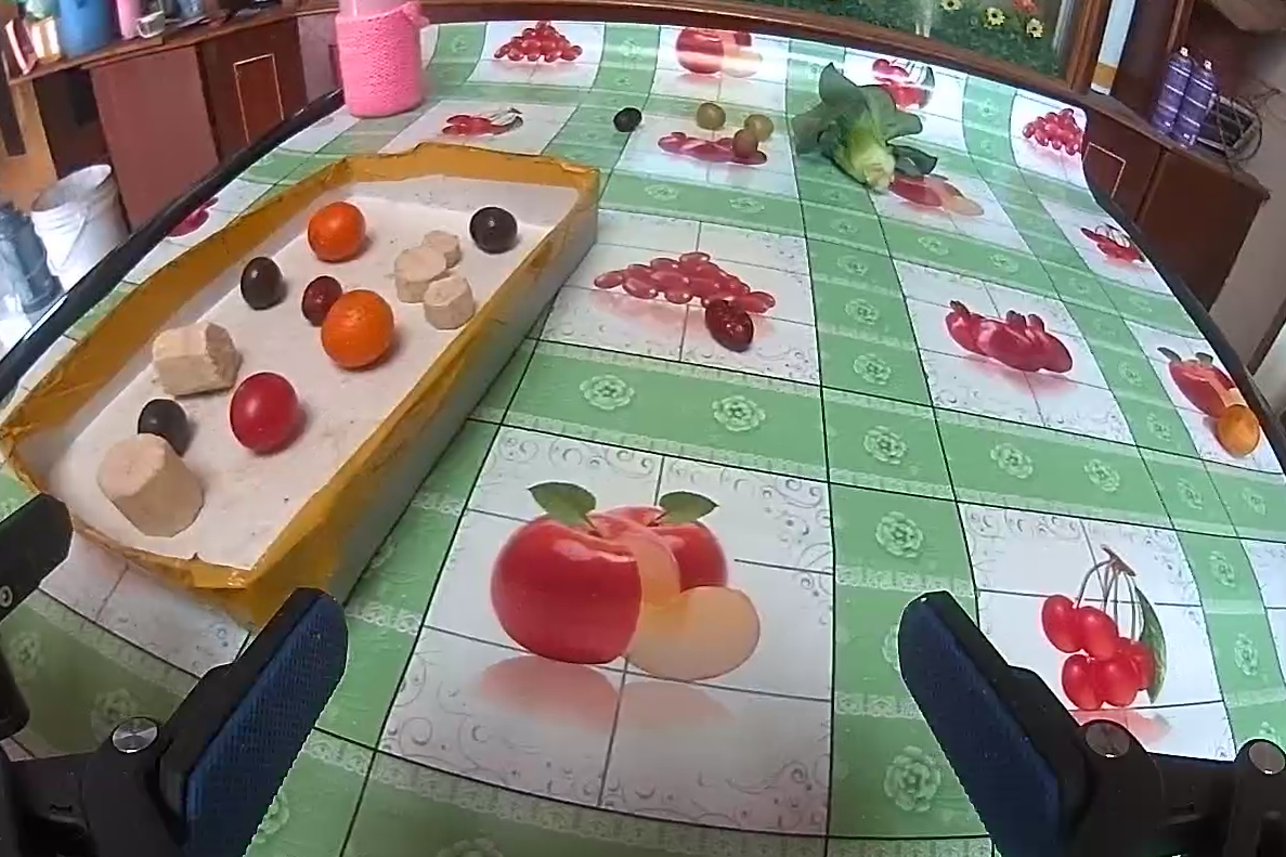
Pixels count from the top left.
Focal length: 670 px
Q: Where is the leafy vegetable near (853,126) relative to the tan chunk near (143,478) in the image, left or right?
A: right
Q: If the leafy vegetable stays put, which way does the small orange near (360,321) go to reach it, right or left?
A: right
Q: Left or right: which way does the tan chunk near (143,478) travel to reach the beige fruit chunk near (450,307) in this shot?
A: right
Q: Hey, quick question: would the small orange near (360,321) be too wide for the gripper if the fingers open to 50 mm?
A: no
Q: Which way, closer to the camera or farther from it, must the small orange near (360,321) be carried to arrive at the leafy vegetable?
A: farther
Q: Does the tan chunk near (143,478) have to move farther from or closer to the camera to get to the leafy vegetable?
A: farther
